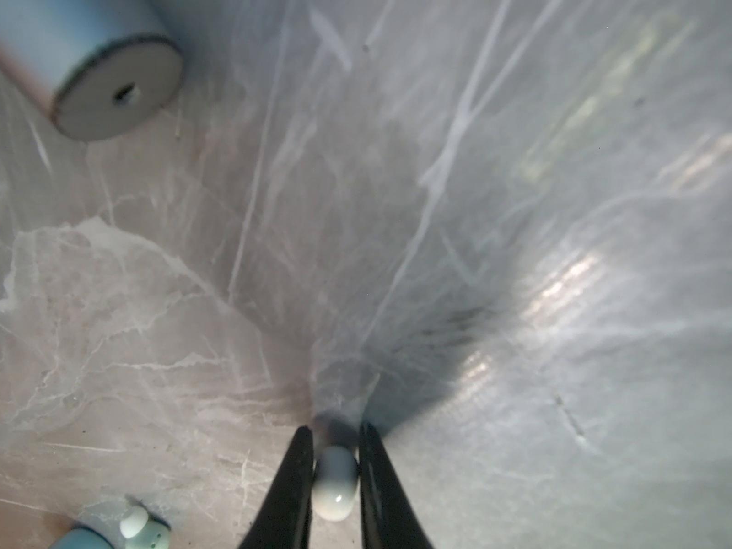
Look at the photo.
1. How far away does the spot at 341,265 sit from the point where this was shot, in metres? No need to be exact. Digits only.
0.07
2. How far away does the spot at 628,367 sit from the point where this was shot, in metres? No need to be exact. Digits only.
0.07
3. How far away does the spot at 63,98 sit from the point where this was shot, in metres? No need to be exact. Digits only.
0.04
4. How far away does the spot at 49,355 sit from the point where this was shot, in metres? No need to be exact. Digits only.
0.12
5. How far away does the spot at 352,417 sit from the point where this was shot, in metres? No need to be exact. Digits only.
0.10
